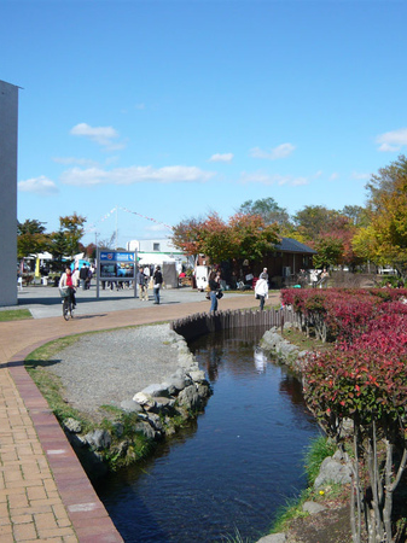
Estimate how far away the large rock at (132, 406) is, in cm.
803.1
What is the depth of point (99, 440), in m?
6.836
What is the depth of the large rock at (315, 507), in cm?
533.6
